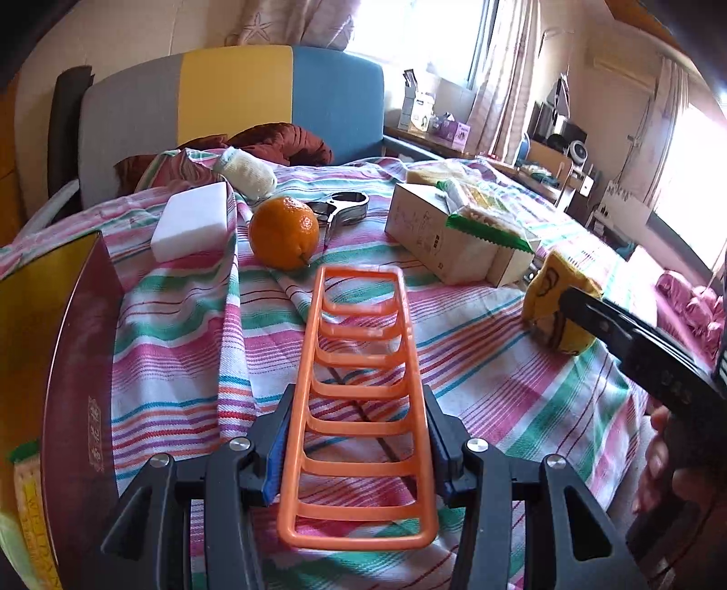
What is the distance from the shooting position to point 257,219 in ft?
0.57

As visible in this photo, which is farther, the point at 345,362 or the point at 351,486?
the point at 345,362

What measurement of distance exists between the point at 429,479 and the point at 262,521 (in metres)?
0.06

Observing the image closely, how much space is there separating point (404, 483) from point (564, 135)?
2945mm

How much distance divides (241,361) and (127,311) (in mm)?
109

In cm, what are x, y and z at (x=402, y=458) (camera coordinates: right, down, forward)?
(1.9, 6.1, 10.8)

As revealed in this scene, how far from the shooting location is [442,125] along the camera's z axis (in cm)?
118.5

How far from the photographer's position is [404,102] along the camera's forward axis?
1.02m

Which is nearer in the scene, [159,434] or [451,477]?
[451,477]

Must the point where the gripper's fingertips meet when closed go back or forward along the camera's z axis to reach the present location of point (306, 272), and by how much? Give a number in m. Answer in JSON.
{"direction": "forward", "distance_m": 0.064}

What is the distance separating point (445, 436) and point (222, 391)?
0.08 meters

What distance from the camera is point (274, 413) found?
0.299ft

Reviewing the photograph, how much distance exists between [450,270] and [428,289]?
0.03m

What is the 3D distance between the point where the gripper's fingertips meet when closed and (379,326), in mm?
42

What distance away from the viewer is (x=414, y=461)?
8.0 cm

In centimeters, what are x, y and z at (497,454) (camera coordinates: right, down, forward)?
(4.2, 4.1, 6.8)

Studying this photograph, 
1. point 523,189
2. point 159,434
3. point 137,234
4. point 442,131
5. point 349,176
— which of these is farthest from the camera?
point 442,131

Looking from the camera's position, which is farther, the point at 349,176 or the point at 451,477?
the point at 349,176

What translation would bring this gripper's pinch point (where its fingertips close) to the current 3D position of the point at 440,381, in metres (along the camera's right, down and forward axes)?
(0.044, -0.001, 0.010)

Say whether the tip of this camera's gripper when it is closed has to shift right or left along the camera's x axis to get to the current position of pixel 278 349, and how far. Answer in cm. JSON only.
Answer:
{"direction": "left", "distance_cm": 4.2}

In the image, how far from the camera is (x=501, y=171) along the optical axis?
1091 mm

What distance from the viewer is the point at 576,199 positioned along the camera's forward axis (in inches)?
68.83

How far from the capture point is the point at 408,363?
11.2 centimetres

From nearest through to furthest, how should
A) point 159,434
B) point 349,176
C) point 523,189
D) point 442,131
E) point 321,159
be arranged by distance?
point 159,434
point 349,176
point 523,189
point 321,159
point 442,131

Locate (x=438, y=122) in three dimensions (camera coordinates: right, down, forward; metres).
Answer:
(0.439, -1.053, 1.194)

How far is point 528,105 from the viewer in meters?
1.12

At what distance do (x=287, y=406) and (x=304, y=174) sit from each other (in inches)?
13.86
